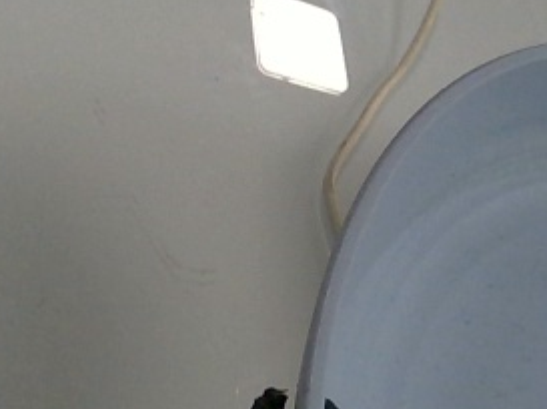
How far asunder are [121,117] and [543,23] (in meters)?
0.457

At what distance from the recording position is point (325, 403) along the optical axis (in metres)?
0.093

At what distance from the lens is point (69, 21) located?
0.449 m

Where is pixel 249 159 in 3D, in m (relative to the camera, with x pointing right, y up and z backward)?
(-0.015, 0.026, -0.468)

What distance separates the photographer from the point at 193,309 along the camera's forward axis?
1.306ft

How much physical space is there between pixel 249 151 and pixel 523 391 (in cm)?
34.4

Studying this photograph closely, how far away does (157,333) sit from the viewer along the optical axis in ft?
1.245

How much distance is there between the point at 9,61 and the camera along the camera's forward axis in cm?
41.3

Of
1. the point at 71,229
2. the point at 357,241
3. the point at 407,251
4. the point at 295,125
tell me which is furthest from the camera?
the point at 295,125

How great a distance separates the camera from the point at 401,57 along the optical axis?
59.9 centimetres

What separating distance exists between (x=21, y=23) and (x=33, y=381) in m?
0.203

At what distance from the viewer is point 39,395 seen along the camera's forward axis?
0.333 m

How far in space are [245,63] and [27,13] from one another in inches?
5.49

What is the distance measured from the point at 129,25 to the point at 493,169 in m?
0.359

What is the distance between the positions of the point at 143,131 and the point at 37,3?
0.096m

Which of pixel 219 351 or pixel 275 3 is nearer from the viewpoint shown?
pixel 219 351

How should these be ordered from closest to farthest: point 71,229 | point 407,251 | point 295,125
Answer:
1. point 407,251
2. point 71,229
3. point 295,125

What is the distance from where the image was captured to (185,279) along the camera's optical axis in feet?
1.325

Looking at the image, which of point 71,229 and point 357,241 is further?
point 71,229

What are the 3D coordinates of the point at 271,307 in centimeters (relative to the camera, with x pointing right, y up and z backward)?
(-0.2, -5.5, -42.4)

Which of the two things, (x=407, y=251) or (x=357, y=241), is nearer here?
(x=357, y=241)

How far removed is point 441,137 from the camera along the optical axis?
0.128 metres

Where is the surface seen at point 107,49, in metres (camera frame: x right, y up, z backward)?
(-0.096, 0.089, -0.454)
